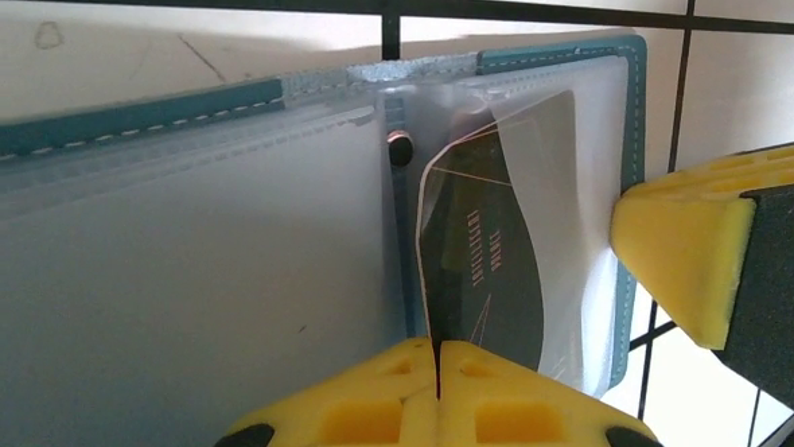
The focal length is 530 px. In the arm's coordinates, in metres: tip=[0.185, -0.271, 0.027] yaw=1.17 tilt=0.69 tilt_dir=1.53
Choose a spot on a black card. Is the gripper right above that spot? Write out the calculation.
Black card: at (491, 255)
Spot straight below the gripper: (386, 332)
Error right in the image ≈ 0.020 m
Error up in the image ≈ 0.015 m
Image right, in the arm's axes = (cos(yaw), sin(yaw)) = (cos(1.17), sin(1.17)) = (0.390, 0.921)
Image up, in the arm's axes = (-sin(yaw), cos(yaw)) = (-0.921, 0.390)
Move = error right * image right + error up * image up = 0.020 * (0.390, 0.921) + 0.015 * (-0.921, 0.390) = (-0.006, 0.024) m
Target = tip + move = (0.185, -0.271) + (-0.006, 0.024) = (0.179, -0.247) m
Length of the move = sqrt((-0.006)^2 + 0.024^2) = 0.025 m
Lined up (within 0.02 m)? 0.025 >= 0.02, so no
